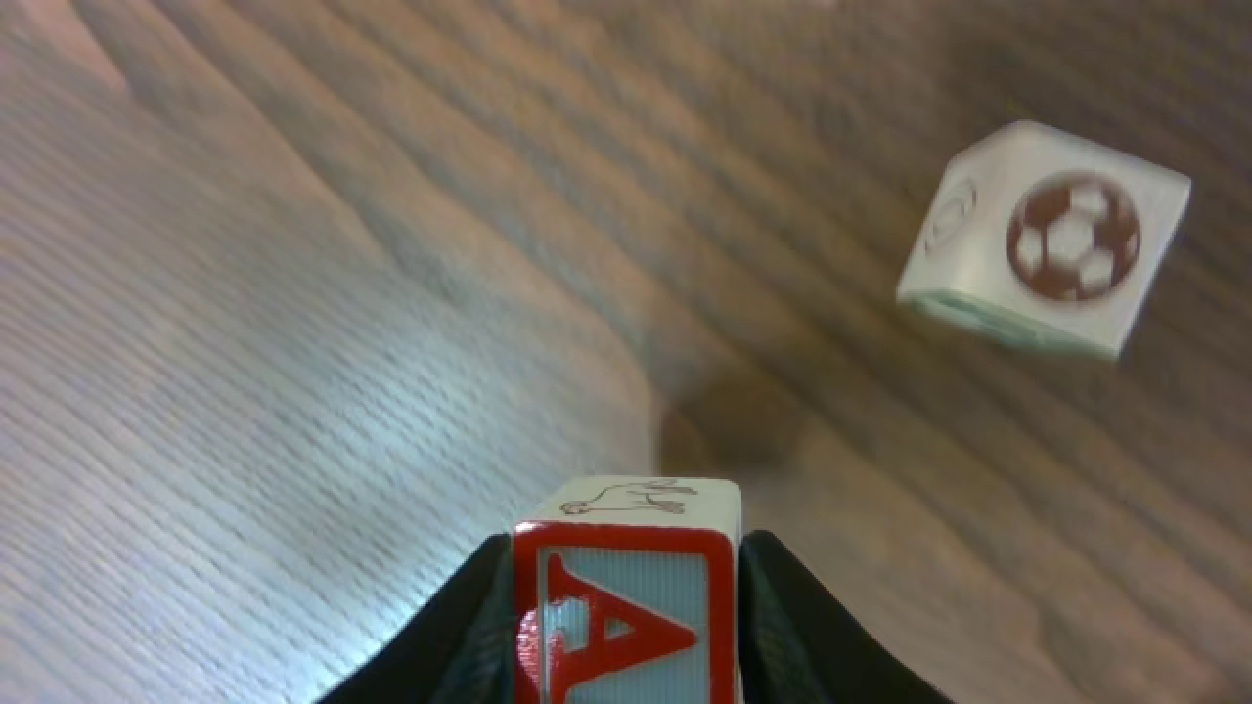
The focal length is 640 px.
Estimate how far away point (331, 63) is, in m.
0.145
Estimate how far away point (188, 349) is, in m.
0.151
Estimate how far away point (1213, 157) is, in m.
0.130
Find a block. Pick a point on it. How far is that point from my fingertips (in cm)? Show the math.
Where the fingertips would meet: at (619, 582), depth ≈ 9.5 cm
Block: at (628, 544), depth ≈ 7.8 cm
Forward = object depth - fingertip depth = 7.8 - 9.5 = -1.7 cm
Right of the fingertips ≈ 0.1 cm
Down from the fingertips ≈ -1.1 cm
Distance = sqrt(forward^2 + right^2 + down^2) = sqrt((-1.7)^2 + 0.1^2 + (-1.1)^2) = 2.0 cm
